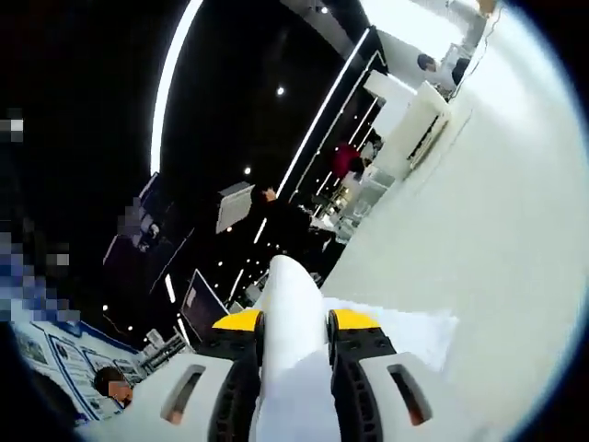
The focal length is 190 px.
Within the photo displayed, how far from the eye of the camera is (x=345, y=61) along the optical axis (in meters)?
2.97

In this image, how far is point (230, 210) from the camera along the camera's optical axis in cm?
349.4

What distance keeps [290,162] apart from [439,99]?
4343 millimetres

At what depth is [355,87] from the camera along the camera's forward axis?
14.255 feet

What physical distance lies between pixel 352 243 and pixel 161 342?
473.6 centimetres

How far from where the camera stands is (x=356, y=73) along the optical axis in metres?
3.87

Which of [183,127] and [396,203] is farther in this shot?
[183,127]

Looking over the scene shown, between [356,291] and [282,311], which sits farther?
[356,291]

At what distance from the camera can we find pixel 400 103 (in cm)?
74.1

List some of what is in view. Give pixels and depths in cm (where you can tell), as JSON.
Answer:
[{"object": "sheet", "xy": [419, 330], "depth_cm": 10.8}, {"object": "white table", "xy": [479, 221]}]

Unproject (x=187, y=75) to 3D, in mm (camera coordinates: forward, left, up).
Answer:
(1419, 1201, 1663)

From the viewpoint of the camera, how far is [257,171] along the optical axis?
12.672 ft

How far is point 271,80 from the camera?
2417mm

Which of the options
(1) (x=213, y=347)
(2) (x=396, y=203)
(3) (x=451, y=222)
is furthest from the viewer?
(2) (x=396, y=203)

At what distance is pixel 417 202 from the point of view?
35.5cm

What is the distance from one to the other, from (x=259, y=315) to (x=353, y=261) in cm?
50.1

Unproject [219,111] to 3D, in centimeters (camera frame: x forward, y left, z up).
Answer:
(219.5, 103.9, 154.4)

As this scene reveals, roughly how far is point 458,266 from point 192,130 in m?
2.76
